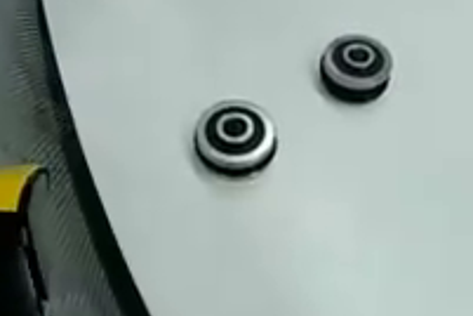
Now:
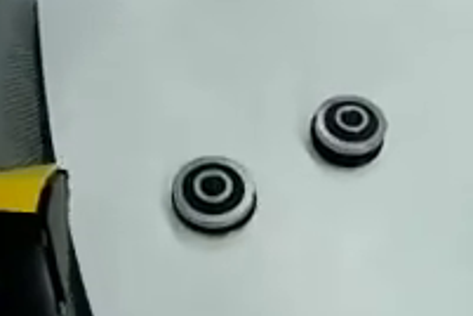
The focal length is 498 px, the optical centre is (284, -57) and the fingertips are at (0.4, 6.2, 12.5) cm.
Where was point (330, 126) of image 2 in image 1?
[339, 63]
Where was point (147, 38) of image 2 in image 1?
out of view
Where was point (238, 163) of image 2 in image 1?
[257, 105]
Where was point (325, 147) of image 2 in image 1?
[335, 84]
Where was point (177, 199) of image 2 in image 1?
[200, 142]
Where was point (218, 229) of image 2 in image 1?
[243, 169]
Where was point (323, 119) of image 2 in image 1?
[331, 57]
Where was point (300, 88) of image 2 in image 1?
[303, 32]
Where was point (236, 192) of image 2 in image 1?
[257, 132]
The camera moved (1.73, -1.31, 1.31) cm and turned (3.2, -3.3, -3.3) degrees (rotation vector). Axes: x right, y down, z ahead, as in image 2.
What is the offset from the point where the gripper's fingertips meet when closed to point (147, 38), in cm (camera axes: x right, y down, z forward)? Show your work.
Match in image 1: out of view, so can't triangulate
Depth ≈ 34.4 cm
Right of the camera ≈ -9.9 cm
Down from the camera ≈ 6.9 cm
Offset = (right, down, depth) - fingertips = (-9.9, 6.9, 34.4) - (0.4, 6.2, 12.5) = (-10.3, 0.7, 21.9) cm
Between the fingers? no
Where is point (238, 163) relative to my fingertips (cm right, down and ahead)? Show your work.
Match in image 1: (257, 105)
Lens distortion: noticeable, but triangulation still works here
Corrected for the turn = (257, 105) rotated by (-3.2, 3.3, 3.3) degrees = (275, 135)
Parallax in x = 275 - 238 = 37 px
Pixels from centre = 275 - 284 = -9 px
Depth = (focal length · move right - pixels from centre · move ahead) / parallax = (498 · 1.73 - (-9) · 1.31) / 37 = (861.54 - (-11.79)) / 37 = 873.33 / 37 = 23.6 cm
Right of the camera ≈ -2.3 cm
Down from the camera ≈ 11.2 cm
Offset = (right, down, depth) - fingertips = (-2.3, 11.2, 23.6) - (0.4, 6.2, 12.5) = (-2.7, 5.0, 11.1) cm
Between the fingers? no
